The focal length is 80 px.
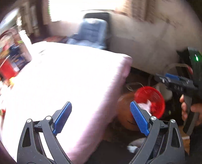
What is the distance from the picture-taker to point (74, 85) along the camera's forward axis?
19.9 cm

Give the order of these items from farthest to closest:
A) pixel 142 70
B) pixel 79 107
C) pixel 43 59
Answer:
1. pixel 142 70
2. pixel 43 59
3. pixel 79 107

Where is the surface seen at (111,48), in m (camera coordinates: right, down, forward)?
(0.147, -0.475, 1.066)

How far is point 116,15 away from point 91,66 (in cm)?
85.2

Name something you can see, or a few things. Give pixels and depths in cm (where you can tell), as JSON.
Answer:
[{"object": "red mesh basket", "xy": [155, 96]}, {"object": "pink-covered table", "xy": [75, 75], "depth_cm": 22.0}]

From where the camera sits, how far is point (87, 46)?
2.820ft

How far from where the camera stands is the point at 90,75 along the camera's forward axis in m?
0.216

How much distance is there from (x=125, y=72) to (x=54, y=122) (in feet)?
0.872

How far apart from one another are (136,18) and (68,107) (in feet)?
3.188

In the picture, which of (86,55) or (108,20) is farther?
(108,20)

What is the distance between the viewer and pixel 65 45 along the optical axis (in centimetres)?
34.5

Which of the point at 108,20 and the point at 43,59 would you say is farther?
the point at 108,20

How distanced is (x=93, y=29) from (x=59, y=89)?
87.8 centimetres

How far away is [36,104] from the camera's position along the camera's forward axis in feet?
0.531

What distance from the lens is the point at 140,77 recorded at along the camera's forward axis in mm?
1172

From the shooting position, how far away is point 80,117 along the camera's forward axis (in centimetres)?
14.7

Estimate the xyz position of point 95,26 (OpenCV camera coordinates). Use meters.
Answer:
(-0.070, -0.634, 0.754)

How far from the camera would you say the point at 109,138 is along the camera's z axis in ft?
2.211
